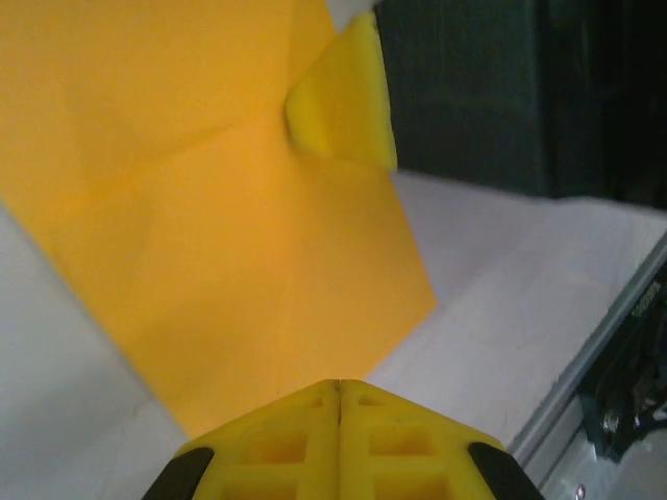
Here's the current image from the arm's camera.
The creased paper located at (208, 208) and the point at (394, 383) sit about 98 millimeters from each other.
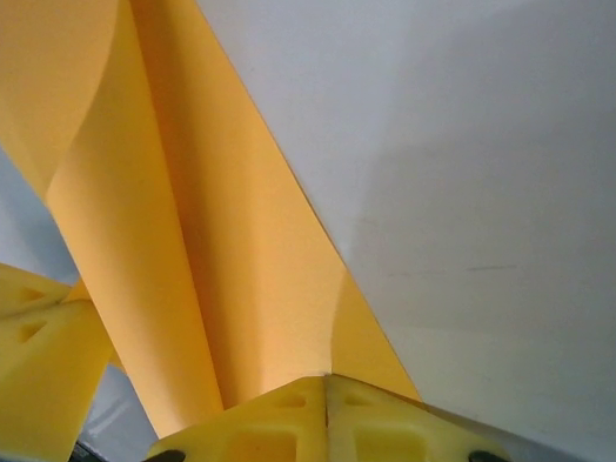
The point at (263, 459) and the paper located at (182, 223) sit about 46 millimeters from each other.
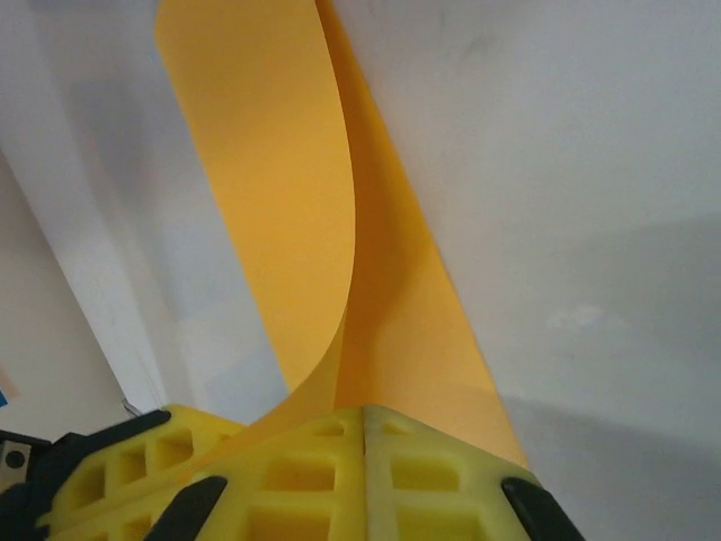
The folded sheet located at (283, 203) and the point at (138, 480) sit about 99 millimeters from each other.
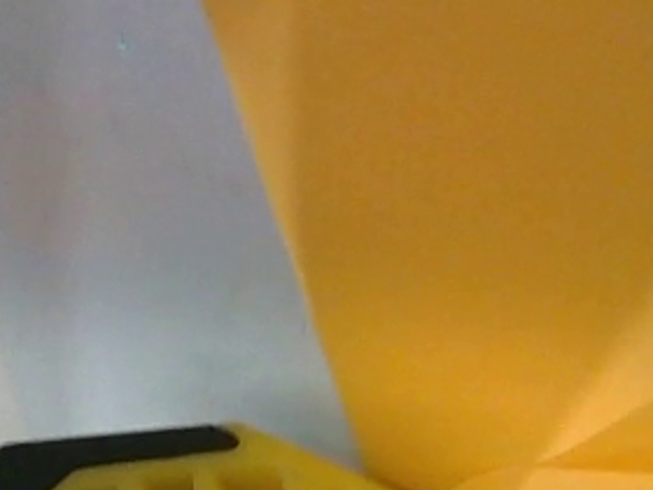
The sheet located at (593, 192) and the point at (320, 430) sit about 80 millimeters from each other.
